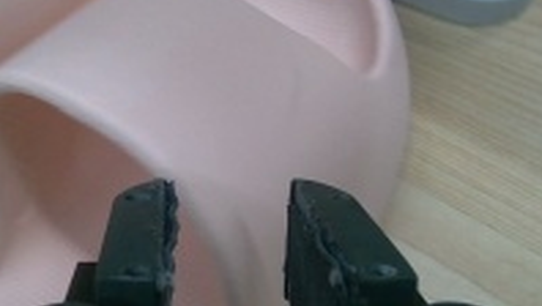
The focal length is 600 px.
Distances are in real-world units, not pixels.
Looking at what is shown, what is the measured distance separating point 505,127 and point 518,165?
0.049ft

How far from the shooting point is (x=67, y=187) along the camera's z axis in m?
0.18

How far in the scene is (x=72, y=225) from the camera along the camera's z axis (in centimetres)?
18.2

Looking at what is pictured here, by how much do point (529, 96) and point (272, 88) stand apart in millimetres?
107

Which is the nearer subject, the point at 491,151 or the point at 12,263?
the point at 12,263

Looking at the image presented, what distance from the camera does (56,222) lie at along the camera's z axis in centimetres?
18.2

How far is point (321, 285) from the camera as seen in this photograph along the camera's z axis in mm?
86

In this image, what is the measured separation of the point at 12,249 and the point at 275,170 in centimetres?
9.7

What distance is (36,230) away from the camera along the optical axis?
0.596 feet

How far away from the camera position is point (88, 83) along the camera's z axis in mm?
133

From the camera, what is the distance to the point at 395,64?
0.19 metres

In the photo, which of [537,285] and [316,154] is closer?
[316,154]

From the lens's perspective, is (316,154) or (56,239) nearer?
(316,154)

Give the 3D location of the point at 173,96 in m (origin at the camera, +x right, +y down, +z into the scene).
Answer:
(-0.023, -0.013, 0.139)

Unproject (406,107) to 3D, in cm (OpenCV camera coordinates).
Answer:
(4.2, -1.4, 20.1)

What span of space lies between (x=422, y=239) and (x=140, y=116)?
0.10 meters

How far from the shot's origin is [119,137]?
0.399ft

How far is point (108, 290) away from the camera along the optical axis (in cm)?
7.2

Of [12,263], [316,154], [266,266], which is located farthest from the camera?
[12,263]

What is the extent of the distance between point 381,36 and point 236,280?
0.11m

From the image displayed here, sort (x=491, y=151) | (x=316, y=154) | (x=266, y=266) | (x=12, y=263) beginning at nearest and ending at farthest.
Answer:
(x=266, y=266) → (x=316, y=154) → (x=12, y=263) → (x=491, y=151)

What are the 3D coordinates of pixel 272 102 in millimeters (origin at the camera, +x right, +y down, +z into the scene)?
(0, -13, 154)

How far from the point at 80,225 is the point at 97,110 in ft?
0.22
